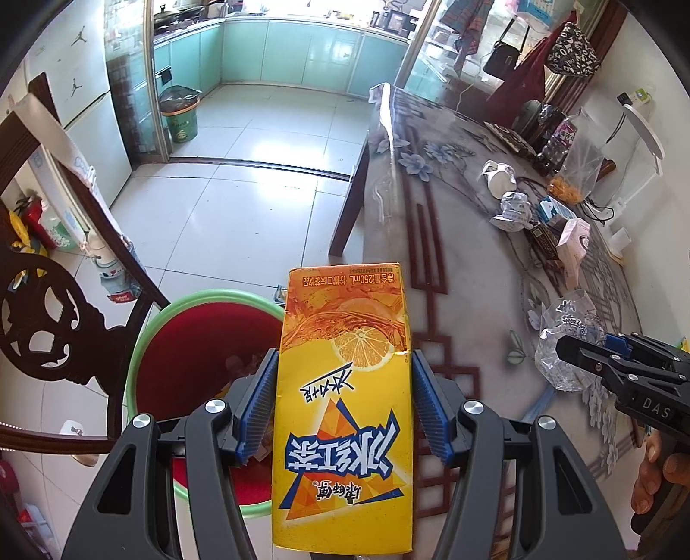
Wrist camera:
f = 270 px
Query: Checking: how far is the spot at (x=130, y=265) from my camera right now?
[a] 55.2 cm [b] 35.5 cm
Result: b
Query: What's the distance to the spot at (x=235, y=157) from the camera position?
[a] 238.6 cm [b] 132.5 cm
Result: b
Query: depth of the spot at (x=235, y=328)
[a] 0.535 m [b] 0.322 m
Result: b
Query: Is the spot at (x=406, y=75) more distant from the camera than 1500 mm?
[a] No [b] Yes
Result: a
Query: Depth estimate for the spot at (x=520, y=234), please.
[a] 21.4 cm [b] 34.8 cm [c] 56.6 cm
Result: b
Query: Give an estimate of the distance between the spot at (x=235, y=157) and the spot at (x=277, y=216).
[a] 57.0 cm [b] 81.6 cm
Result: a
